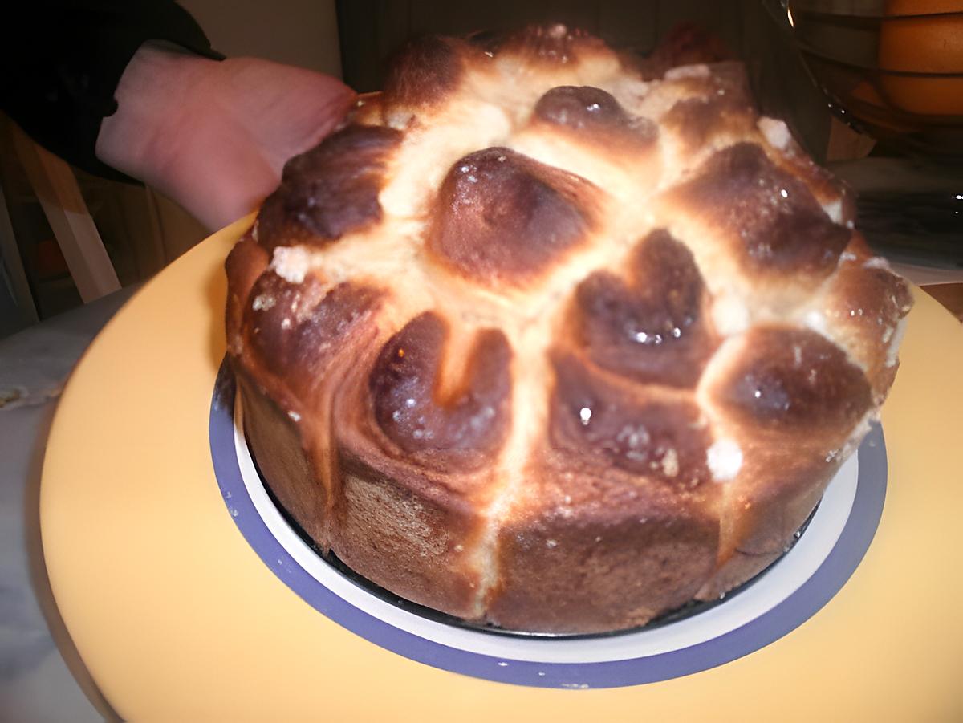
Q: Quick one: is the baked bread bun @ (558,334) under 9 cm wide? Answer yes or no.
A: No
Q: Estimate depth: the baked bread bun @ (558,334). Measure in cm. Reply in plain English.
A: Estimated at 40.4 cm.
